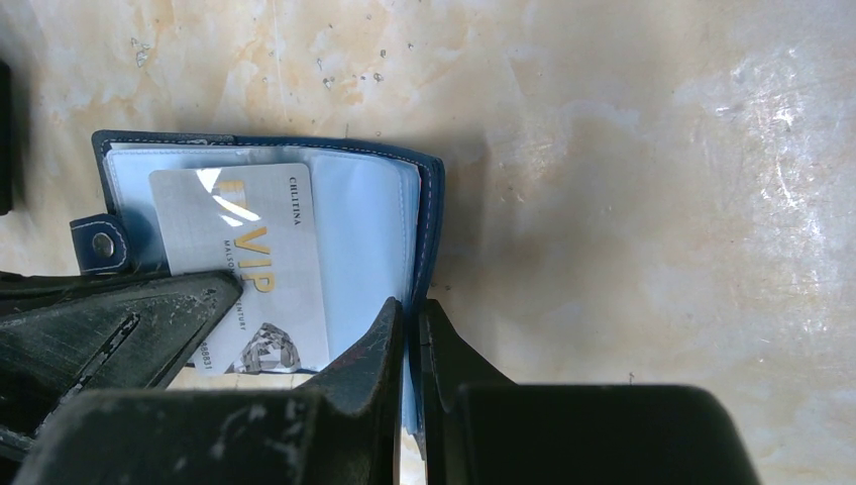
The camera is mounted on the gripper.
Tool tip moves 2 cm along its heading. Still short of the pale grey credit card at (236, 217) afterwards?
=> Yes
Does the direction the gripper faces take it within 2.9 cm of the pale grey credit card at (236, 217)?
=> No
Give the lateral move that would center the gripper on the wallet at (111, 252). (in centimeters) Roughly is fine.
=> Left: 11 cm
